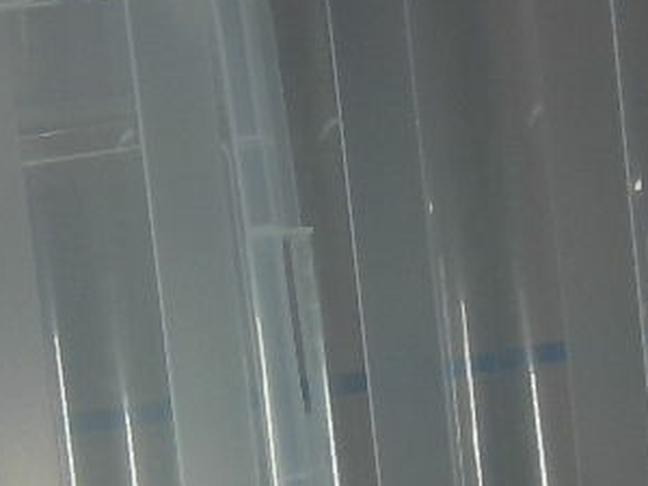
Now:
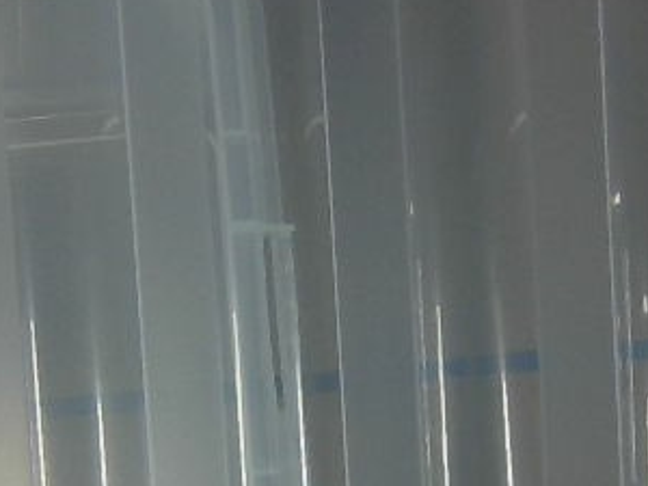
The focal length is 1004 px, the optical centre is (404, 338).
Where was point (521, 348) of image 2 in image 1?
[547, 340]
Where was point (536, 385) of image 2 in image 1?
[564, 376]
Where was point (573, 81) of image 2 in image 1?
[587, 68]
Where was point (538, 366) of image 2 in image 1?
[566, 357]
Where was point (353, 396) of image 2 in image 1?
[380, 396]
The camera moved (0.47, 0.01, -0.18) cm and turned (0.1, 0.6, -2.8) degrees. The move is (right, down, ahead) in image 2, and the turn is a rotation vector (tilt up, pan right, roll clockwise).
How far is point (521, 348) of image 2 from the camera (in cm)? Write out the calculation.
Same point in image 1: (547, 340)
Lens distortion: small
Without the rotation = (547, 340) rotated by (-0.1, -0.6, 2.8) degrees = (536, 348)
Shift in x = 536 − 521 = 15 px
Pixels from centre = 536 − 404 = 132 px
Depth = (focal length × move right − pixels from centre × move ahead) / shift = (1004 × 0.47 − 132 × (-0.18)) / 15 = (471.88 − (-23.76)) / 15 = 495.64 / 15 = 33.0 cm
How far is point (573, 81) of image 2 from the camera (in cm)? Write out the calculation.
Same point in image 1: (587, 68)
Lens distortion: small
Without the rotation = (587, 68) rotated by (-0.1, -0.6, 2.8) degrees = (589, 79)
Shift in x = 589 − 573 = 16 px
Pixels from centre = 589 − 404 = 185 px
Depth = (focal length × move right − pixels from centre × move ahead) / shift = (1004 × 0.47 − 185 × (-0.18)) / 16 = (471.88 − (-33.3)) / 16 = 505.18 / 16 = 31.6 cm
